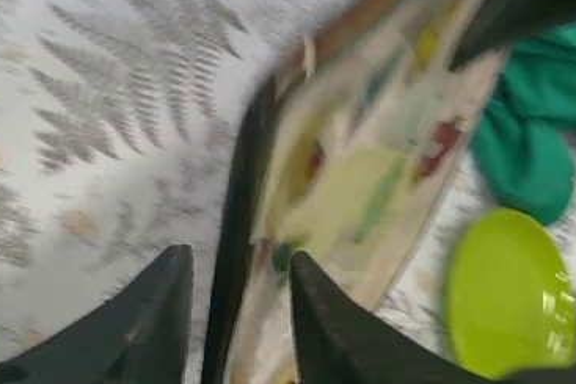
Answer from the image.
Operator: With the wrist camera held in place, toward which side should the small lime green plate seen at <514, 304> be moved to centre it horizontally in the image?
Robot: Left
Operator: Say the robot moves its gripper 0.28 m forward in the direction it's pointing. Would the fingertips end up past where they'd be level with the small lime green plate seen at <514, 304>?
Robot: Yes
